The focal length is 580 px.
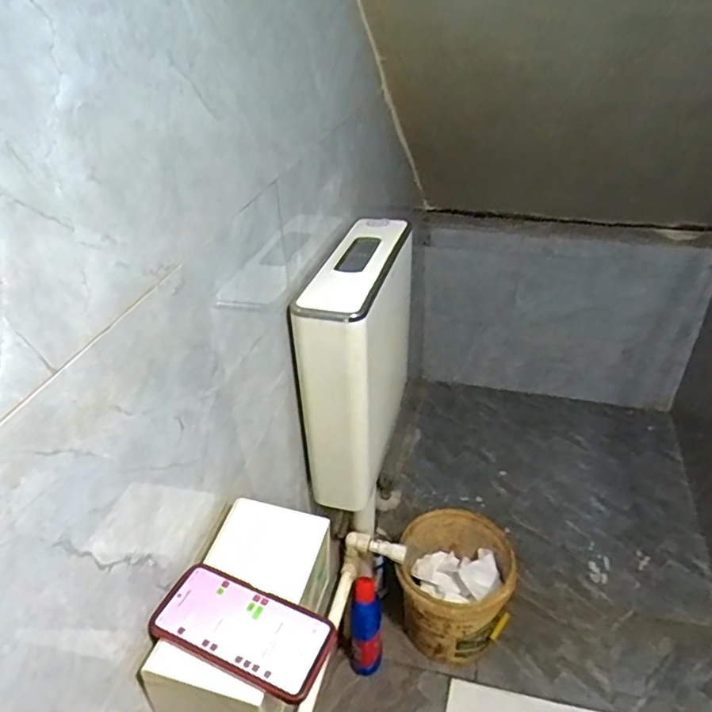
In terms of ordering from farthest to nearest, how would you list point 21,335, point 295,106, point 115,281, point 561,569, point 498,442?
point 498,442 > point 561,569 > point 295,106 > point 115,281 > point 21,335

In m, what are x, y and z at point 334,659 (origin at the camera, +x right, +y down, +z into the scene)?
(-0.052, 0.717, 1.382)

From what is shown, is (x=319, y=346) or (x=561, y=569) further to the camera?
(x=561, y=569)

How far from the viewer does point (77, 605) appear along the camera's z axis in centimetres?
44.9

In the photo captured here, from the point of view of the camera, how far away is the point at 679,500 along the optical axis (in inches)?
73.92

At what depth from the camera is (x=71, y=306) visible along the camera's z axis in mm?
406

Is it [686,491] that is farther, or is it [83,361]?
[686,491]

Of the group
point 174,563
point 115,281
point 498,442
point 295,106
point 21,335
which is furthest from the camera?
point 498,442

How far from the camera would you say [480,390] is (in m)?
2.217

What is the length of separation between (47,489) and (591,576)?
1.533m

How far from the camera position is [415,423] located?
6.673ft

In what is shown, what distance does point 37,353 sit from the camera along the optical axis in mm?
382

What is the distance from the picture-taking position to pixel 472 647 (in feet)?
4.365

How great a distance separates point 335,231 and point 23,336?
70.0 centimetres

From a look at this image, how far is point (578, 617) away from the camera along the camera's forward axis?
57.55 inches

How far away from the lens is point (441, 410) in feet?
7.023

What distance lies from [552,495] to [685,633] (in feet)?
1.656

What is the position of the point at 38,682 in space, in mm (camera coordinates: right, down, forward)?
(-225, 232, 415)

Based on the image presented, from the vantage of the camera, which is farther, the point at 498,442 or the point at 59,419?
the point at 498,442

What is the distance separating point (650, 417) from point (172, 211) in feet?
7.046

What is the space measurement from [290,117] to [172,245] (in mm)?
327

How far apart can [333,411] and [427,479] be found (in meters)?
1.038

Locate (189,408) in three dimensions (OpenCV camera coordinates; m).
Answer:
(-0.164, 0.052, 0.578)
